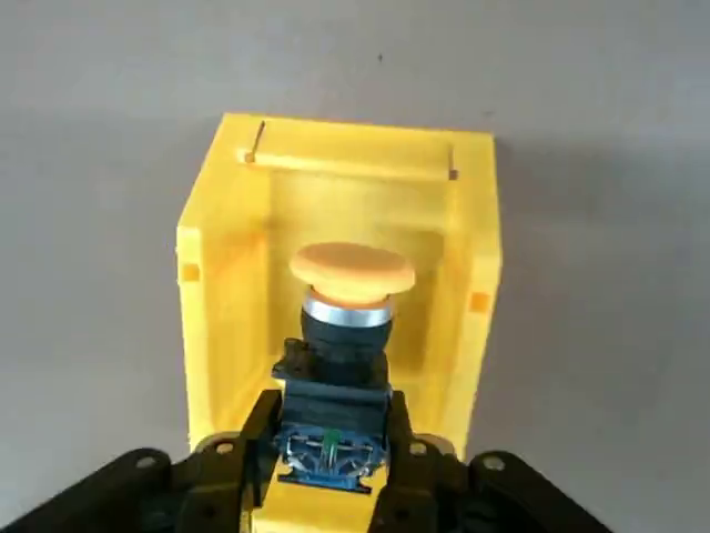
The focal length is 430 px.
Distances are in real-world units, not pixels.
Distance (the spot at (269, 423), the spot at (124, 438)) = 20.7 cm
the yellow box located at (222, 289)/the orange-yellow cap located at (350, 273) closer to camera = the orange-yellow cap
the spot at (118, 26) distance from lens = 19.5 cm
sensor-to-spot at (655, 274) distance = 21.1 cm
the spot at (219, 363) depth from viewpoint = 17.6 cm
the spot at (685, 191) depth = 19.7 cm
